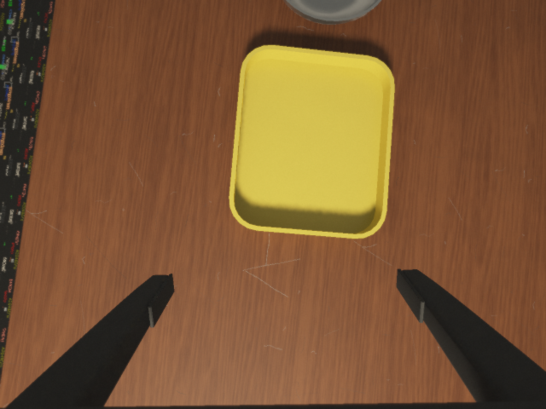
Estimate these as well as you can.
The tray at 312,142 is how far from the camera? 455 mm.
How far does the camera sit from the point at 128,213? 439 mm.
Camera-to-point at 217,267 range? 442 mm.
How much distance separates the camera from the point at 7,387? 420 mm.
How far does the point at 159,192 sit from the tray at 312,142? 198 mm.
